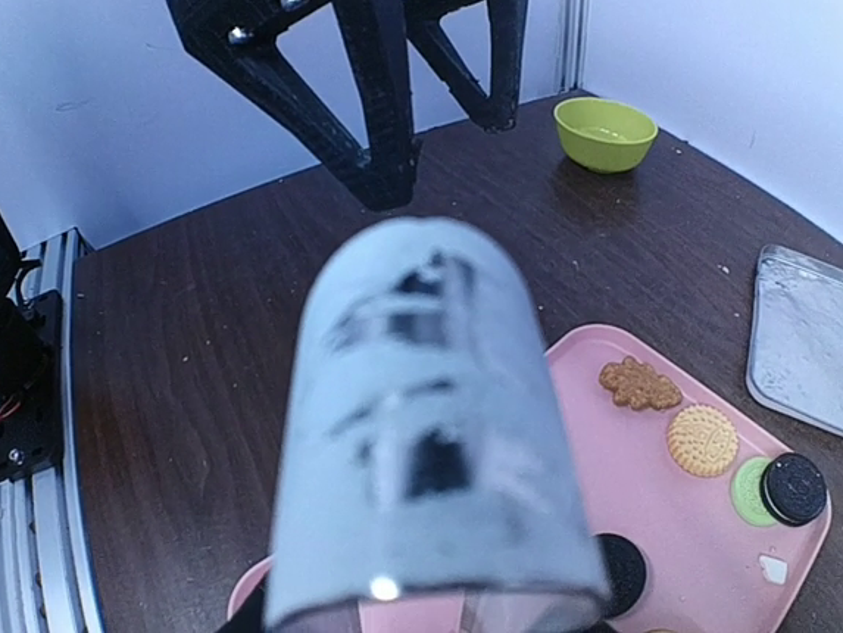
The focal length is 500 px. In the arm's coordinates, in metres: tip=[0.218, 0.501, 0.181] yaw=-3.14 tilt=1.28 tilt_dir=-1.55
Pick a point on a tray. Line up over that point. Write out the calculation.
Tray: at (808, 352)
Where the gripper would land: below the image
Gap right in the image ≈ 0.300 m
Gap up in the image ≈ 0.154 m
Image right, in the arm's axes = (cos(yaw), sin(yaw)) = (cos(-3.14), sin(-3.14)) = (-1.000, -0.002)
Image up, in the arm's axes = (-sin(yaw), cos(yaw)) = (0.002, -1.000)
Move = gap right × image right + gap up × image up = 0.300 × (-1.000, -0.002) + 0.154 × (0.002, -1.000) = (-0.300, -0.155) m
Goal = tip + move = (0.218, 0.501) + (-0.300, -0.155) = (-0.082, 0.346) m
Length of the move = √((-0.300)² + (-0.155)²) = 0.338 m
Already lined up (within 0.02 m)? 0.338 ≥ 0.02, so no
